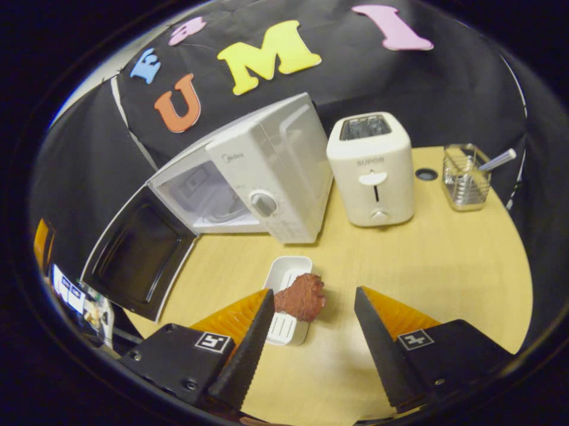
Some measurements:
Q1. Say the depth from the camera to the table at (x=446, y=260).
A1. 19.6 centimeters.

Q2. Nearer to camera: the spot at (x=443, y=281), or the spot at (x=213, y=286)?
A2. The spot at (x=443, y=281).

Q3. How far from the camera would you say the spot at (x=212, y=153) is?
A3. 23.7 centimeters.

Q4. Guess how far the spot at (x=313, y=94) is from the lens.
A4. 49.3 centimeters.

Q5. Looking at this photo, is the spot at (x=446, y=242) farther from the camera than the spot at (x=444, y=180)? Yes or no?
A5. No.

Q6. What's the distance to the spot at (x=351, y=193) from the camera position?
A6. 26.9 centimeters.

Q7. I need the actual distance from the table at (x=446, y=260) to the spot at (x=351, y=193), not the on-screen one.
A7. 19.3 centimeters.

